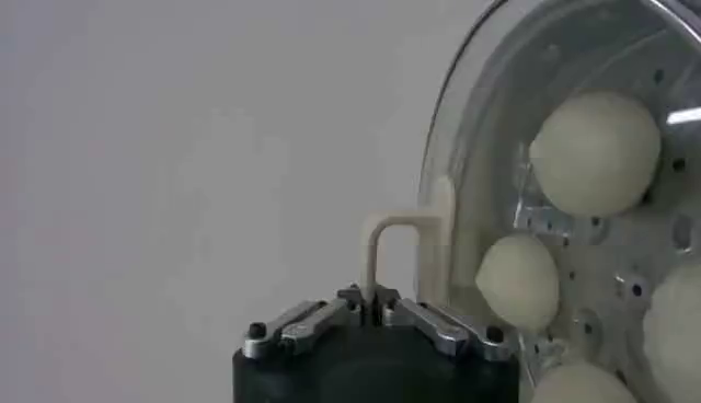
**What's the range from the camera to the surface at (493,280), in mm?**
288 millimeters from the camera.

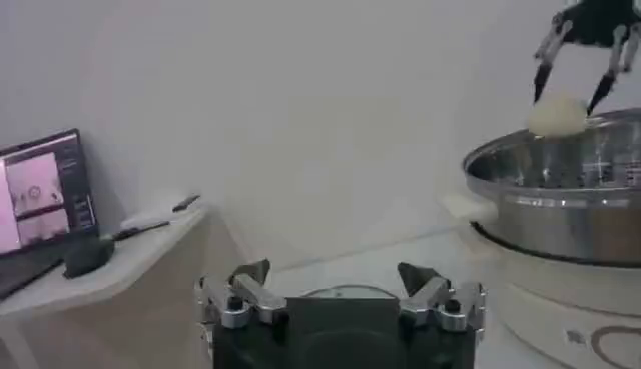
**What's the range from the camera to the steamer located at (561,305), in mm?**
346 millimeters from the camera.

